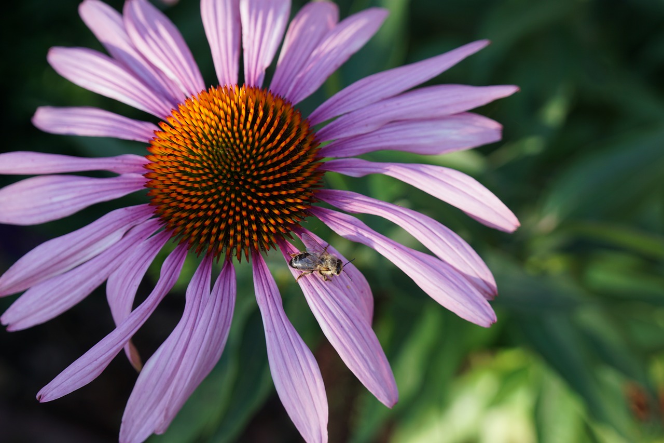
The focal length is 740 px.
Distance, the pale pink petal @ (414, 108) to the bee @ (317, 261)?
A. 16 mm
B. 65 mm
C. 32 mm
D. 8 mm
C
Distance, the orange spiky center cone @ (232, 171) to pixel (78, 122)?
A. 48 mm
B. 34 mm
B
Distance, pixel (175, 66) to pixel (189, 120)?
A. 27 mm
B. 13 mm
B
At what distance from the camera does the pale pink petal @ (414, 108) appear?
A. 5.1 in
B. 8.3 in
A
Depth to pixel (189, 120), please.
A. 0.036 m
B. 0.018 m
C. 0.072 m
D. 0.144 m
D
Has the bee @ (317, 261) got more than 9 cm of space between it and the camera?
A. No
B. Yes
B
